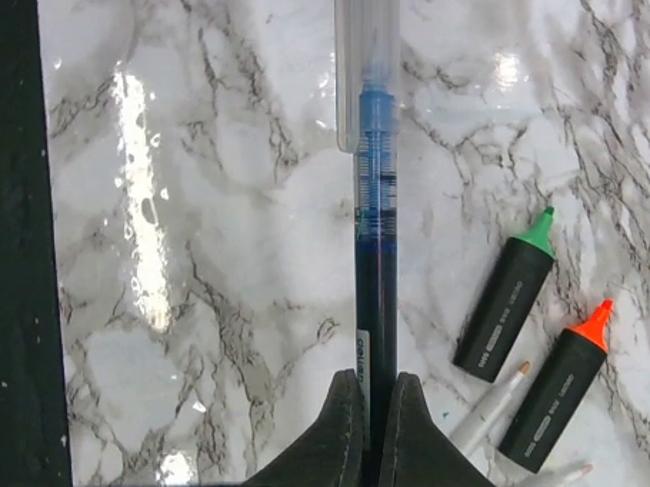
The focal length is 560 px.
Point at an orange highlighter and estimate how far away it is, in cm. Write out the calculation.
Pixel: (572, 366)
Opposite edges: (517, 462), (608, 300)
Span in the image = sqrt((608 - 517)^2 + (462 - 300)^2) = 186 px
Real span: about 9.9 cm
Depth = focal length * real span / span in the image = 560 * 9.9 / 186 = 29.8 cm
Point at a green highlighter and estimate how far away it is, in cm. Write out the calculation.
Pixel: (525, 263)
Opposite edges: (470, 371), (552, 208)
Span in the image = sqrt((552 - 470)^2 + (371 - 208)^2) = 182 px
Real span: about 9.8 cm
Depth = focal length * real span / span in the image = 560 * 9.8 / 182 = 30.2 cm
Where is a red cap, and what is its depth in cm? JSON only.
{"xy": [592, 330], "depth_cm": 29.2}
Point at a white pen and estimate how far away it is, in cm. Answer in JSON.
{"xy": [480, 420], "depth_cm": 28.0}
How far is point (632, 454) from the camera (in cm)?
30.4
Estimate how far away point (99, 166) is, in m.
0.271
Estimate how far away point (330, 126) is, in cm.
29.4
